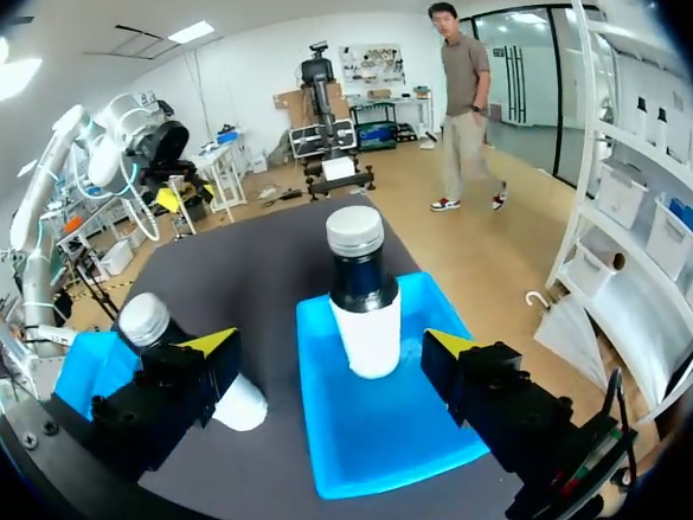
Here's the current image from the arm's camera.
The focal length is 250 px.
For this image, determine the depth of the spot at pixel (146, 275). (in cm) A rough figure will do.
About 52cm

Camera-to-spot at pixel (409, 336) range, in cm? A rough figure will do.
About 31cm

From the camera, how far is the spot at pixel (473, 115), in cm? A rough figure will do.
About 131cm

